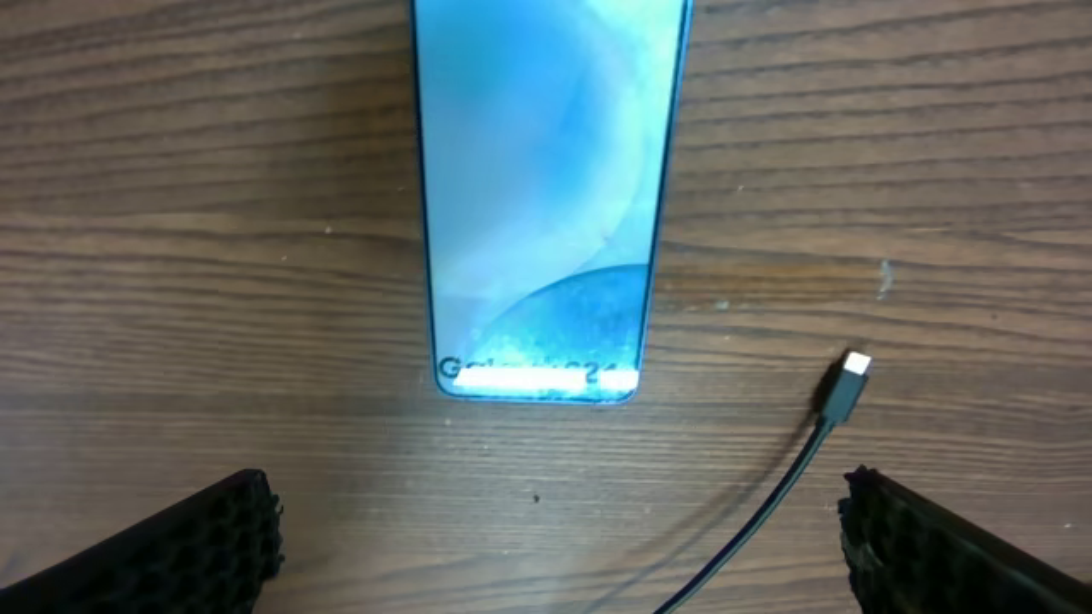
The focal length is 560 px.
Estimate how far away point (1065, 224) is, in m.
0.185
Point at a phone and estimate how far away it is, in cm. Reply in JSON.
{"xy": [551, 74], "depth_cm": 15.4}
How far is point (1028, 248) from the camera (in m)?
0.189
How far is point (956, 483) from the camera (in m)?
0.241
